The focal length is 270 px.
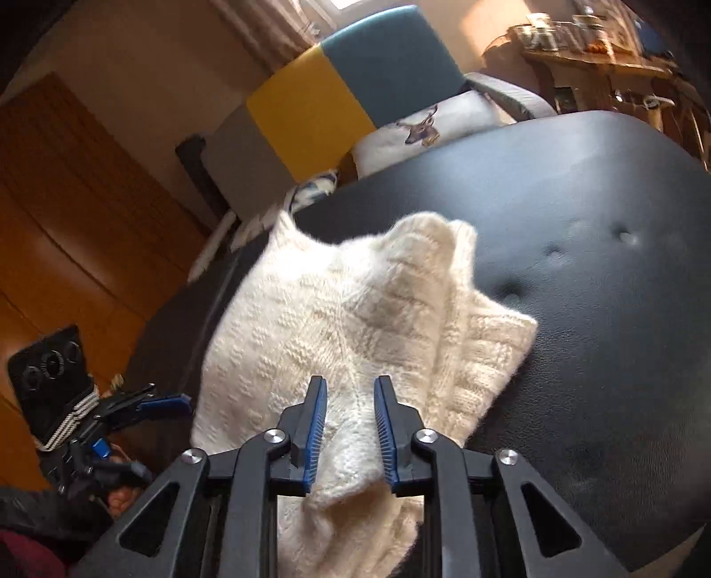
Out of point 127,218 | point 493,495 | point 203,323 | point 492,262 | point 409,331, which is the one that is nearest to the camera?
point 493,495

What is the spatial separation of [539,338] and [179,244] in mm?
1739

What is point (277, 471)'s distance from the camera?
6.5cm

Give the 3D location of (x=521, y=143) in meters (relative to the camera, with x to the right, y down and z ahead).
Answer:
(0.242, -0.233, 0.274)

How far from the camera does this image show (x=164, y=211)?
1.312 m

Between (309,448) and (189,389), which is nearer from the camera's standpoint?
(309,448)

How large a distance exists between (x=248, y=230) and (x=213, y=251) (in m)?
0.211

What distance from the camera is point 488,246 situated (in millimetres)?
224

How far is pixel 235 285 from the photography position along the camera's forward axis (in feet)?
1.665

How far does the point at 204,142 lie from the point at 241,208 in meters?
0.434

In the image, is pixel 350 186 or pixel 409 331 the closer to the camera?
pixel 409 331

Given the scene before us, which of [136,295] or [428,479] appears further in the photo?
[136,295]

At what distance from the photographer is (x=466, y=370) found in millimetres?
141

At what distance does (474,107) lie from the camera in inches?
21.23

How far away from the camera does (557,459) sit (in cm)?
10.7

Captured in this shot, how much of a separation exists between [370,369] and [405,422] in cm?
5.6

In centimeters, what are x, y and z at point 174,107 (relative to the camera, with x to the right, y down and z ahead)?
(-88.0, -102.5, 88.0)

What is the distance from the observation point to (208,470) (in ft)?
0.199

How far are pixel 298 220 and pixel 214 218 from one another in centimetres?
130.8

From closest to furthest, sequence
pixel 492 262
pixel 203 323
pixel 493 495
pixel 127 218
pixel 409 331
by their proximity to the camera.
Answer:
pixel 493 495 → pixel 409 331 → pixel 492 262 → pixel 203 323 → pixel 127 218

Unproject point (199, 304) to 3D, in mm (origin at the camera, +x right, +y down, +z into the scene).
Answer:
(-359, -14, 589)

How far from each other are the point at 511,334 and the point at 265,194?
3.753 feet

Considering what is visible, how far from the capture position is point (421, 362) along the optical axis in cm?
13.1
